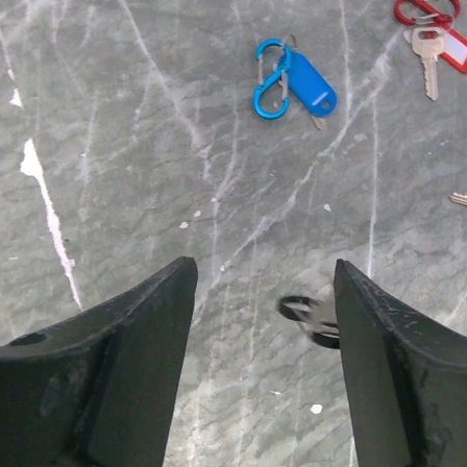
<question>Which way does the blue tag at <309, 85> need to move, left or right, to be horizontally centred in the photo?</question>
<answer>left</answer>
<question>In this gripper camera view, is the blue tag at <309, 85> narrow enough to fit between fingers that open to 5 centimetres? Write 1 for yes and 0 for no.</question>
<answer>1</answer>
